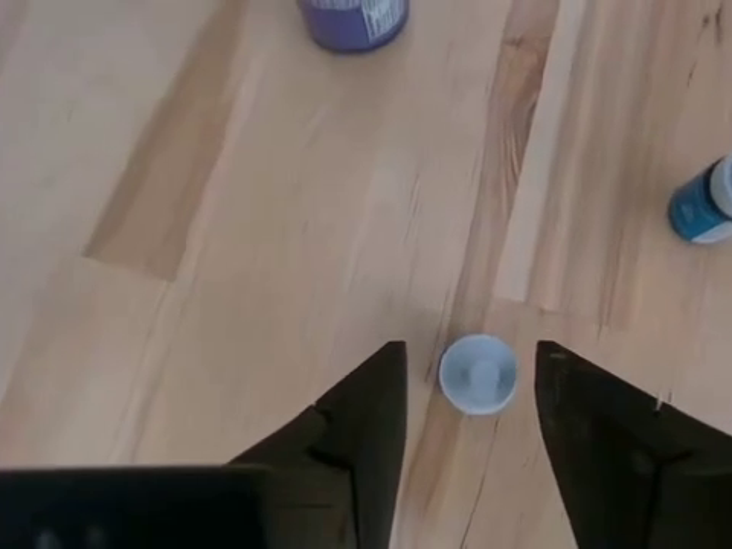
**i wonder if the small pale-capped bottle near (478, 374) is wider than 0.03m
A: No
B: Yes**
A: No

